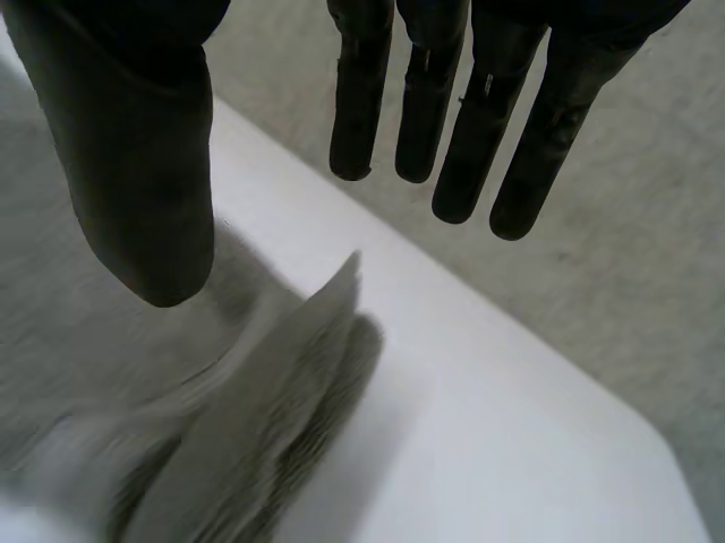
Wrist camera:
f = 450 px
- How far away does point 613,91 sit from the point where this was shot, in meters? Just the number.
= 0.518
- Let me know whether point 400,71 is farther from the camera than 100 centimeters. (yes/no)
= No
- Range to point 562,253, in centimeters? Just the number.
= 57.6
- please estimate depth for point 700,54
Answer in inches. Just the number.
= 18.9
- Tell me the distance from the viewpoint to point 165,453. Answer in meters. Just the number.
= 0.197
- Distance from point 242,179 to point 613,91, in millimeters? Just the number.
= 444
